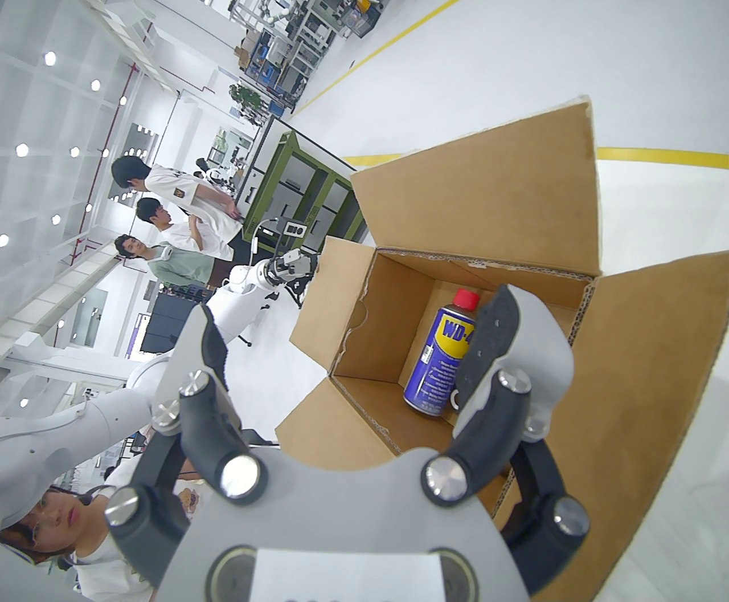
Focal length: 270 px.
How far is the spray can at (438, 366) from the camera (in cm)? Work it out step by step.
True span ≈ 19.1 cm
Edges: (420, 411), (471, 291)
Span in pixels = sqrt((471 - 420)^2 + (411 - 291)^2) = 130 px
Distance from the camera = focal length * true span / span in pixels = 270 * 19.1 / 130 = 39.7 cm
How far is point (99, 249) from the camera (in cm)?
570.7
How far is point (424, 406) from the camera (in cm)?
39.4
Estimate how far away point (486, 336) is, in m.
0.088
